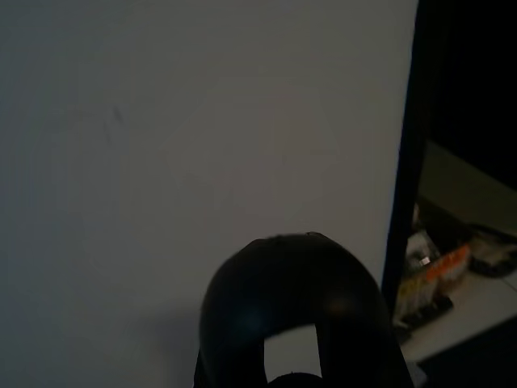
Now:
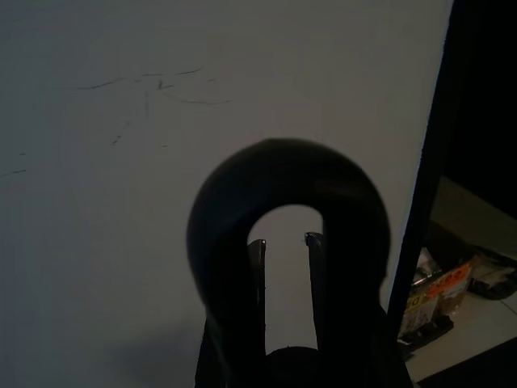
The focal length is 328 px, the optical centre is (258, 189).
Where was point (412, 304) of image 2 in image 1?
[410, 288]
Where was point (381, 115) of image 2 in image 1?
[360, 101]
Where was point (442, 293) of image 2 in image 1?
[440, 275]
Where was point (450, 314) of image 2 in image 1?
[450, 294]
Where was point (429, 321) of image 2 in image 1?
[429, 302]
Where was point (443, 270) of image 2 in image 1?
[440, 253]
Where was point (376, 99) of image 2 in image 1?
[353, 85]
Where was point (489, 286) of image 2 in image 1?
[491, 265]
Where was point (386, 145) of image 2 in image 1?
[368, 133]
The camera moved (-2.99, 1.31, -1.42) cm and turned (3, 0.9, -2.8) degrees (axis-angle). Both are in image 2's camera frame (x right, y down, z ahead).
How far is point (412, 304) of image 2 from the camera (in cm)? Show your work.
Same point in image 1: (410, 288)
Lens distortion: small
Corrected for the turn = (410, 288) rotated by (-3, -0.9, 2.8) degrees = (401, 314)
Disparity in x = 401 - 412 = -11 px
Pixels from centre = 401 - 258 = 143 px
Depth = (focal length · move right - pixels from centre · move ahead) / disparity = (328 · (-2.99) - 143 · (-1.42)) / (-11) = (-980.72 - (-203.06)) / (-11) = -777.66 / (-11) = 70.7 cm
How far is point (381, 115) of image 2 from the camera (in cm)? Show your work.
Same point in image 1: (360, 101)
Lens distortion: small
Corrected for the turn = (360, 101) rotated by (-3, -0.9, 2.8) degrees = (357, 124)
Disparity in x = 357 - 381 = -24 px
Pixels from centre = 357 - 258 = 99 px
Depth = (focal length · move right - pixels from centre · move ahead) / disparity = (328 · (-2.99) - 99 · (-1.42)) / (-24) = (-980.72 - (-140.58)) / (-24) = -840.14 / (-24) = 35.0 cm
